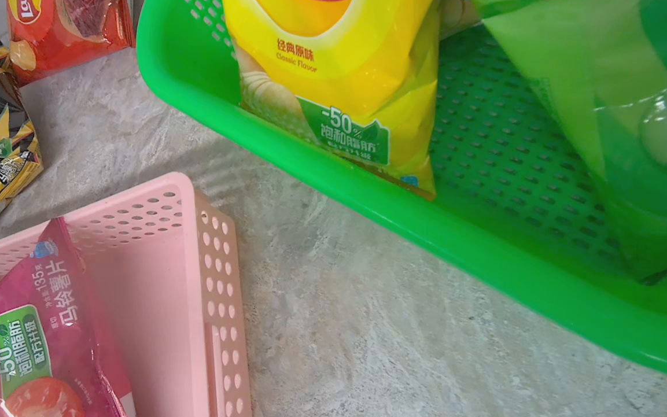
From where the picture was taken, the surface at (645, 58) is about 17.0 centimetres away.
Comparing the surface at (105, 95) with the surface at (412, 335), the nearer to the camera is the surface at (412, 335).
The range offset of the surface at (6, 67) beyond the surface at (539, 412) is 17.9 centimetres.
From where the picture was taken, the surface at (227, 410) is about 23.6 centimetres away.
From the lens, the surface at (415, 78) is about 20.7 centimetres away.
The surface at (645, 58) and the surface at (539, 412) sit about 16.5 centimetres from each other.
